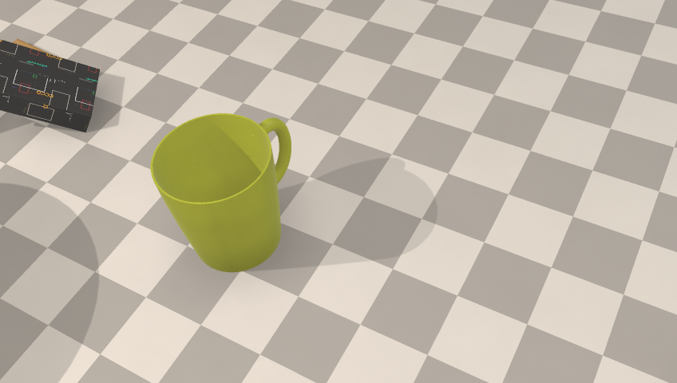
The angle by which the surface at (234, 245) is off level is 85 degrees.
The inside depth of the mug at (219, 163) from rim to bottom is 4 inches.
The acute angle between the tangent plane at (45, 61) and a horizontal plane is 33 degrees.
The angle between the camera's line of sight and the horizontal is 50 degrees.
